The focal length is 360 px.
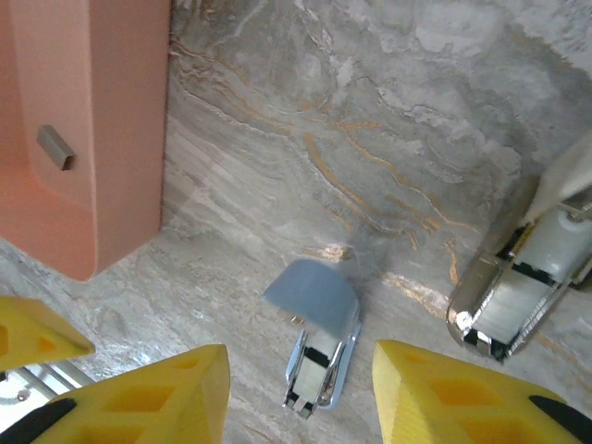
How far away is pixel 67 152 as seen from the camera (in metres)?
0.211

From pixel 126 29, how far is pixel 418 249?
137 millimetres

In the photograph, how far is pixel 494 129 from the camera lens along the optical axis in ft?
0.374

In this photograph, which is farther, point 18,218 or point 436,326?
point 18,218

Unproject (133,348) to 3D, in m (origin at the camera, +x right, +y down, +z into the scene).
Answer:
(-0.113, 0.087, 0.249)

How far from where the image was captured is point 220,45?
150 millimetres

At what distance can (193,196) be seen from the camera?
0.181 metres

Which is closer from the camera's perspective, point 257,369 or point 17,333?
point 17,333

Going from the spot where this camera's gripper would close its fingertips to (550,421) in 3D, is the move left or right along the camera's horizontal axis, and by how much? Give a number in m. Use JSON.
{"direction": "right", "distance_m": 0.038}

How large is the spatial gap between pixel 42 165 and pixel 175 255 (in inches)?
4.56

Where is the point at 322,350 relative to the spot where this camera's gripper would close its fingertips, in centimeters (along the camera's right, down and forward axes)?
(1.0, 2.0, 6.2)

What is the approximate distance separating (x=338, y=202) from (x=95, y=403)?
0.106 meters

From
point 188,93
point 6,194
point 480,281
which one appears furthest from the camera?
point 6,194

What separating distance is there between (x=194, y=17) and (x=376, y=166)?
10.0 centimetres

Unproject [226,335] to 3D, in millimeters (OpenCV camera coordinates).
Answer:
(-40, 63, 201)

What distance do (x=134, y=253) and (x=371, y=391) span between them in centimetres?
15.4

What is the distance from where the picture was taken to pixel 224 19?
0.477 ft

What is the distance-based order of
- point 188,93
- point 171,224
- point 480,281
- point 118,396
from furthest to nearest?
point 171,224
point 188,93
point 480,281
point 118,396

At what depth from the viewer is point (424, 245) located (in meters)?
0.135

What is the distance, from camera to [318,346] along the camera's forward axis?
0.156 metres

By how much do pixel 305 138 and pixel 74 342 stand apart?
0.378 feet

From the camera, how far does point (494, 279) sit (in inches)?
4.36

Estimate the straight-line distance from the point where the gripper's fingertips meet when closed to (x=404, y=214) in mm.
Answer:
69

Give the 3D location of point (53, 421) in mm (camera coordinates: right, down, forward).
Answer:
(-40, 33, 59)

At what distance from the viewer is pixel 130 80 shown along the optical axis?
0.144 meters

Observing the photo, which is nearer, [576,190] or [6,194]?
[576,190]

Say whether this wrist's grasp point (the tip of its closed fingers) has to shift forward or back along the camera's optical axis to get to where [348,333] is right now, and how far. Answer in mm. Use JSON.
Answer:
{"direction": "forward", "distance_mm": 45}
